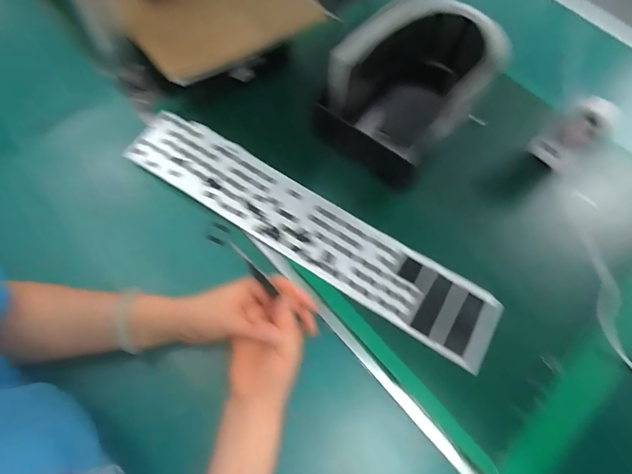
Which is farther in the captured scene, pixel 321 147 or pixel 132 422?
pixel 321 147

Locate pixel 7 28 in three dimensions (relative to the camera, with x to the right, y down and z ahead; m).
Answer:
(-0.632, -0.427, 0.741)

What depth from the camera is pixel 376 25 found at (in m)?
0.455

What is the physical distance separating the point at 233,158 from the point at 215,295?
19.9cm

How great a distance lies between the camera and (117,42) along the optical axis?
465mm

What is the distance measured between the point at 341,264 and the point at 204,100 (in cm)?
32.5

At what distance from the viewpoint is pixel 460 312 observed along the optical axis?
41.4cm

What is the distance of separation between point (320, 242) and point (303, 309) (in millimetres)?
98

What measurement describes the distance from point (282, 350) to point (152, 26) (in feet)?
1.799

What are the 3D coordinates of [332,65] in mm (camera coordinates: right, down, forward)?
(19, -208, 438)

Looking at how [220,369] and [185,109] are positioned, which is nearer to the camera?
[220,369]

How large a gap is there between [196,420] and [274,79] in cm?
46.0

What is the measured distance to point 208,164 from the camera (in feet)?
1.566

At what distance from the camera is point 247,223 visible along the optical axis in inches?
17.41

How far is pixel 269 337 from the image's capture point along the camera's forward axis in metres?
0.339

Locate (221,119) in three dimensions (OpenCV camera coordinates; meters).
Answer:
(-0.151, -0.187, 0.578)

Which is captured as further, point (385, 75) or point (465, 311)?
point (385, 75)

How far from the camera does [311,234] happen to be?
0.439m

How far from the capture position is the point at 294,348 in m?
0.342

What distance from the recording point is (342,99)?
0.496 metres

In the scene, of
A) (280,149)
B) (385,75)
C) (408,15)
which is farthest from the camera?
(280,149)

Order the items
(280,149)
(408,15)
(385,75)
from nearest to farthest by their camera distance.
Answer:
1. (408,15)
2. (385,75)
3. (280,149)

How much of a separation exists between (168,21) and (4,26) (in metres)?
0.457
